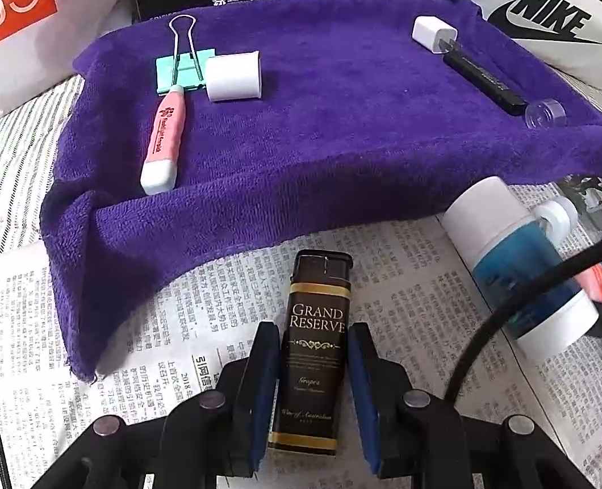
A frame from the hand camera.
Can you tell how far the spot at <116, 321> is from the camera?
0.125 m

How far does the camera sit from the spot at <105, 410>?
0.109 m

Tell me the distance from the camera to the spot at <572, 351>.
0.120 m

From the camera, how far is the spot at <173, 302>?
0.135 m

